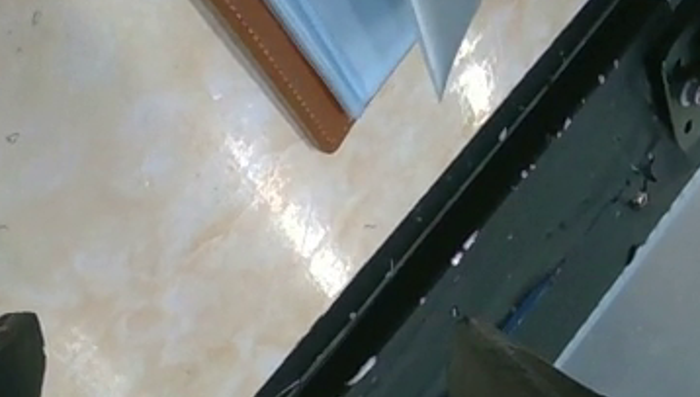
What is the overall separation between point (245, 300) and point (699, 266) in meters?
0.343

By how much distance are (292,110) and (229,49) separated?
0.098ft

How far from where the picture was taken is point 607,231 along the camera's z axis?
0.418m

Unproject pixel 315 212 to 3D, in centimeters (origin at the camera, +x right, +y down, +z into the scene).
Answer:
(-1.2, 0.5, 27.9)

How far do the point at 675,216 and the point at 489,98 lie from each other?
0.193 metres

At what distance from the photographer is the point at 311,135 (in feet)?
0.856

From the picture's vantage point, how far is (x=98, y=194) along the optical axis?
8.54 inches

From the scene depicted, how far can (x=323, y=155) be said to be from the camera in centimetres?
27.2

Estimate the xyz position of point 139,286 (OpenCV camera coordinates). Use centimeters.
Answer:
(-6.1, 2.5, 23.7)

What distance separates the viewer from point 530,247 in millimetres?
381

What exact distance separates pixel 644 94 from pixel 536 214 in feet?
0.258

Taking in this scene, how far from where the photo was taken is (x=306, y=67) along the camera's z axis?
251 millimetres

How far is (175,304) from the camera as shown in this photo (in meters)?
0.249

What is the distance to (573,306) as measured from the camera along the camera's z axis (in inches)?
16.65

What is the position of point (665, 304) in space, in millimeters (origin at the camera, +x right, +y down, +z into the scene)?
(177, 61, 505)

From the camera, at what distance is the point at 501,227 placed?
0.360m
